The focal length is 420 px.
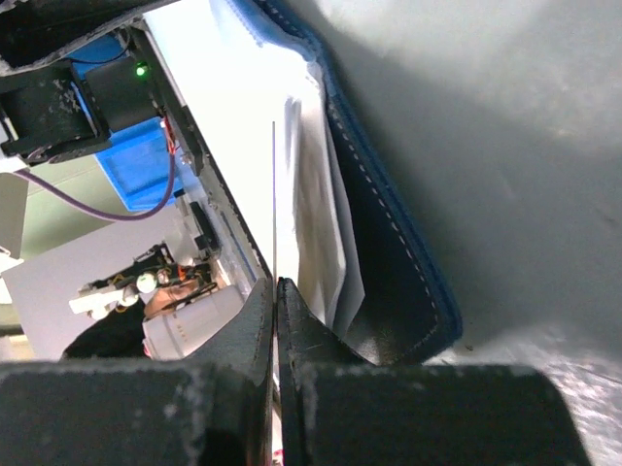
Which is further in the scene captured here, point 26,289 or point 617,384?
point 26,289

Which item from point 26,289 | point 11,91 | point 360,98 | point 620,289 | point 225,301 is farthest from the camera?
point 26,289

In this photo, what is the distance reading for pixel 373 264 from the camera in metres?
0.121

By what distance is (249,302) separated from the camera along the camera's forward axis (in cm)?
11.4

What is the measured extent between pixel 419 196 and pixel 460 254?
0.052 feet

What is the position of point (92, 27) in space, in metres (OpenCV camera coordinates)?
(-0.082, -0.078, 0.151)

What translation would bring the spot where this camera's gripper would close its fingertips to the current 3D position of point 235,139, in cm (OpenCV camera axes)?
(-3.2, -7.3, 9.4)

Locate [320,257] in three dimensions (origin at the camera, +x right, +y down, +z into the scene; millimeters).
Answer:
(3, 7, 126)

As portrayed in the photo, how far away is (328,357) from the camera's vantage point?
0.257 ft

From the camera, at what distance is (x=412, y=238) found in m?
0.103

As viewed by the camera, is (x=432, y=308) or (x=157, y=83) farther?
(x=157, y=83)

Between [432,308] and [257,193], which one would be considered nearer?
[432,308]

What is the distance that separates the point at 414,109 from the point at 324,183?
0.116ft

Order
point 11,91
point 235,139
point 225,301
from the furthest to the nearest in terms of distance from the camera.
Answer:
point 225,301
point 11,91
point 235,139

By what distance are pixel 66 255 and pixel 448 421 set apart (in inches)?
88.86

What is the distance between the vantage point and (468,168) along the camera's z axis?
0.265 feet

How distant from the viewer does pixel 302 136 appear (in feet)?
0.407

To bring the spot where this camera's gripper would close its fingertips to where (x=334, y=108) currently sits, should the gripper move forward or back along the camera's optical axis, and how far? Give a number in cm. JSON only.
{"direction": "back", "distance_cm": 4.3}

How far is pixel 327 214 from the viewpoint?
116 mm

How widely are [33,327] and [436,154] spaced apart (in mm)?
2235

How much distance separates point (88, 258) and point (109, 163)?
151.2 centimetres

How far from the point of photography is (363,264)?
12.5 centimetres

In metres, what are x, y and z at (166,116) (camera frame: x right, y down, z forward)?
(-0.146, -0.117, 0.412)

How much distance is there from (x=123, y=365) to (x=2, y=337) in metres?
3.720

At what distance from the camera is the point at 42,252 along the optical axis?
2.104 metres

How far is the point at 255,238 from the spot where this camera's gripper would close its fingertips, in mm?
189

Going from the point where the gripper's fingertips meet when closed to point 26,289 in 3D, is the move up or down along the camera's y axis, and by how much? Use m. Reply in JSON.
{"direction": "down", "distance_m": 0.253}
